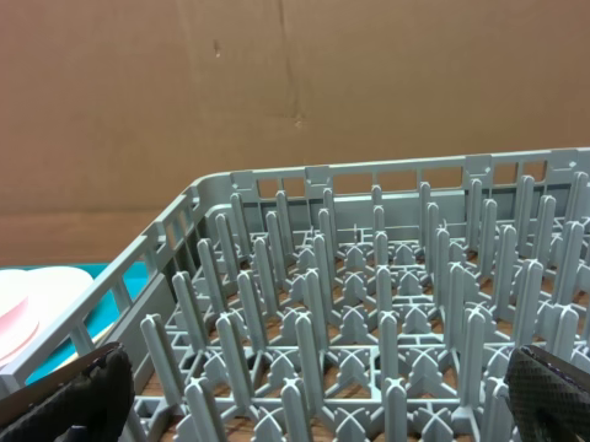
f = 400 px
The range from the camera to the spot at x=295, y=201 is 489 millimetres.
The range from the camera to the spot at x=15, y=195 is 738 millimetres.
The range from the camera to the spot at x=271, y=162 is 615 millimetres.
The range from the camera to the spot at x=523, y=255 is 427 millimetres.
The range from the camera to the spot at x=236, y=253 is 454 millimetres.
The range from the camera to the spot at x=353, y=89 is 546 millimetres.
